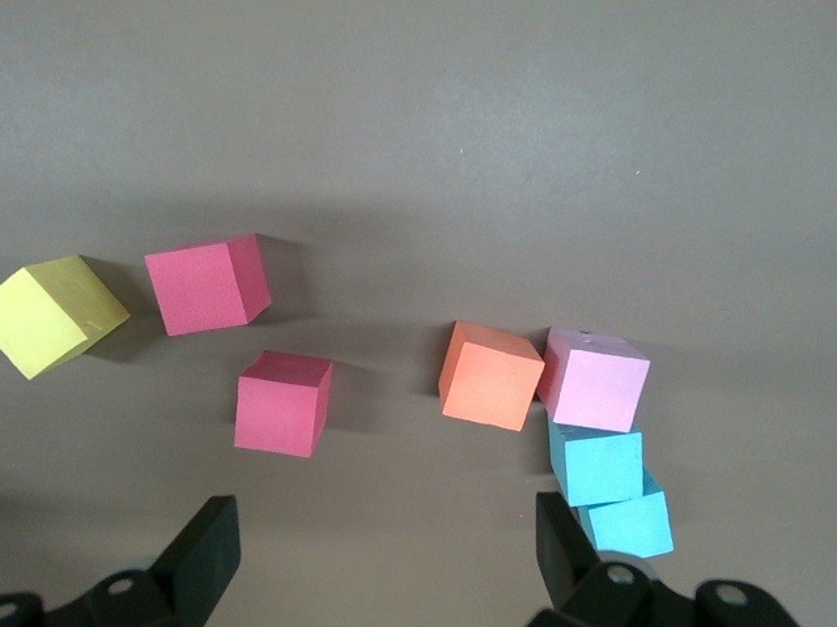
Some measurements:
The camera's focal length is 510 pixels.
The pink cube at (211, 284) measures 79 millimetres across.
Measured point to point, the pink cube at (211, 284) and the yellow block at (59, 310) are 114 millimetres apart.
